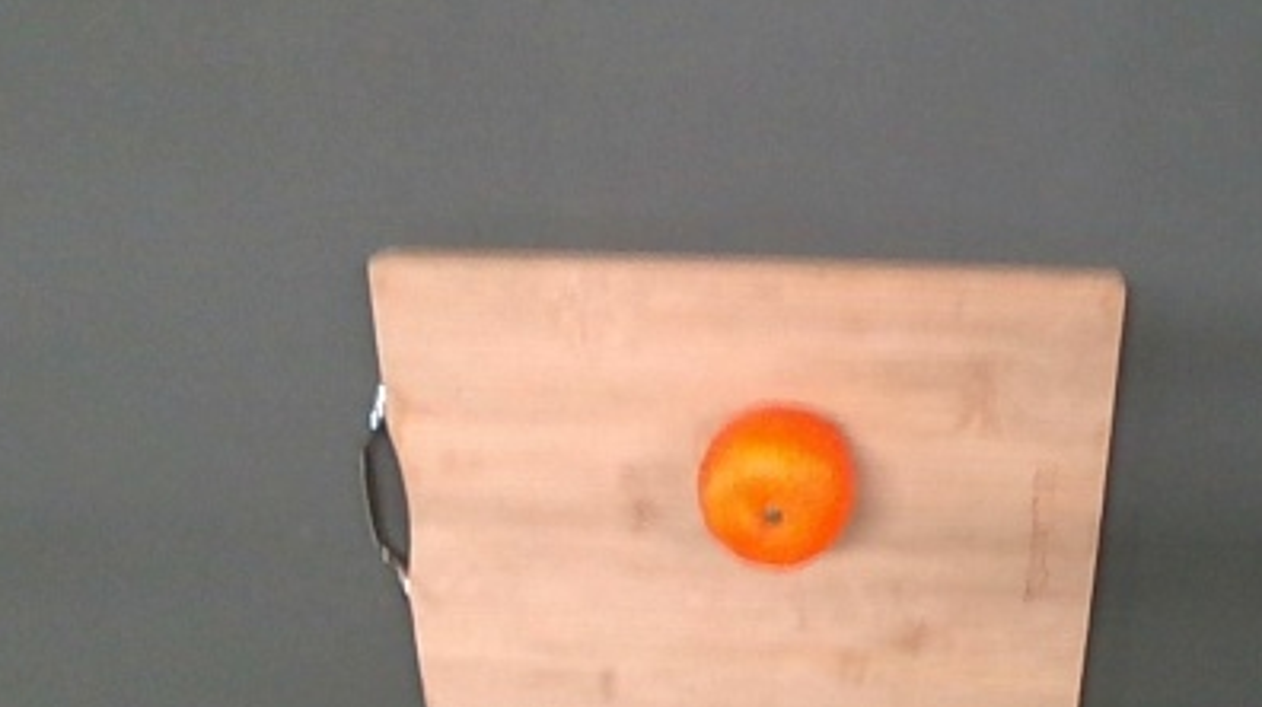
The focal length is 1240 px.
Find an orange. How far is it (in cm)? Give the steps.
Pixel: (779, 466)
Opposite edges: (777, 406), (777, 565)
Span in pixels = 565 - 406 = 159 px
Real span ~ 6.8 cm
Distance = focal length * real span / span in pixels = 1240 * 6.8 / 159 = 53.0 cm
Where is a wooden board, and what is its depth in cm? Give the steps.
Pixel: (562, 386)
Opposite edges: (408, 492), (1099, 514)
Span in pixels = sqrt((1099 - 408)**2 + (514 - 492)**2) = 691 px
Real span ~ 32.3 cm
Distance = focal length * real span / span in pixels = 1240 * 32.3 / 691 = 58.0 cm
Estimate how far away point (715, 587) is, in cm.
59.1
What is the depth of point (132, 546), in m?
0.625
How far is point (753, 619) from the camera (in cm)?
59.6
